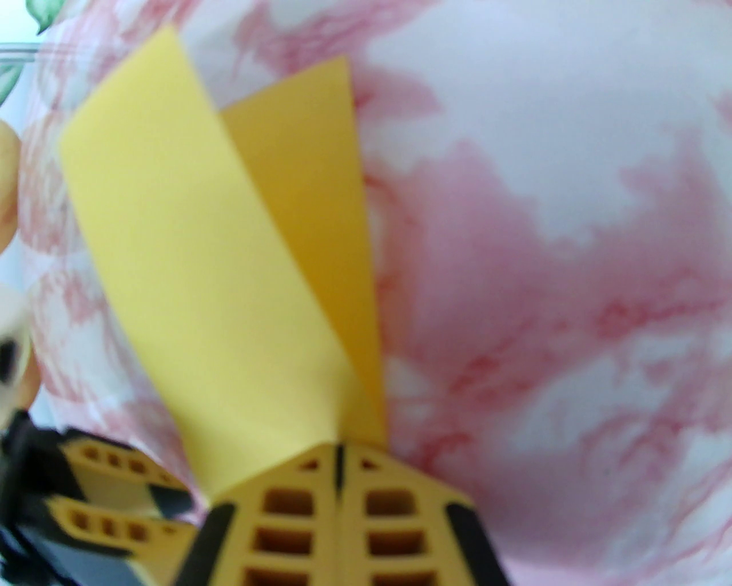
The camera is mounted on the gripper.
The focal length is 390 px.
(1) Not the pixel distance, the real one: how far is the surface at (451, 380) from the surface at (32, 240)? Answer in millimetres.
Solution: 468 millimetres
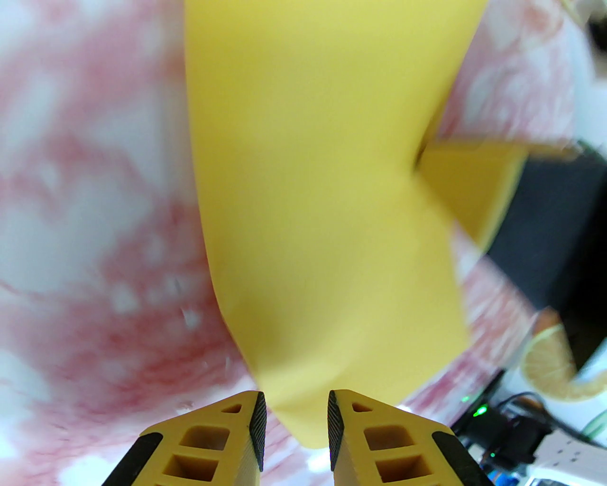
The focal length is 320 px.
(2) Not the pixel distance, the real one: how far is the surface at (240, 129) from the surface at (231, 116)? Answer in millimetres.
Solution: 4 millimetres
